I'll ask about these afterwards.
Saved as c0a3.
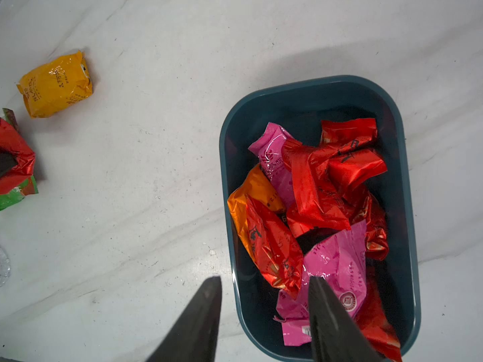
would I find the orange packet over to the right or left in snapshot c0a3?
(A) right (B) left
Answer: B
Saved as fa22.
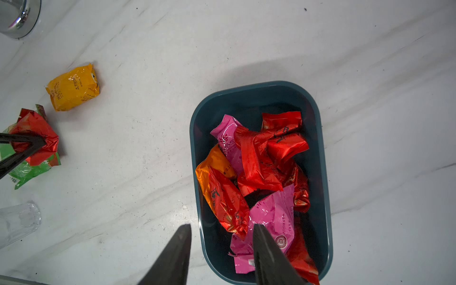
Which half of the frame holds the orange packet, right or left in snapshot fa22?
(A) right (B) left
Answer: B
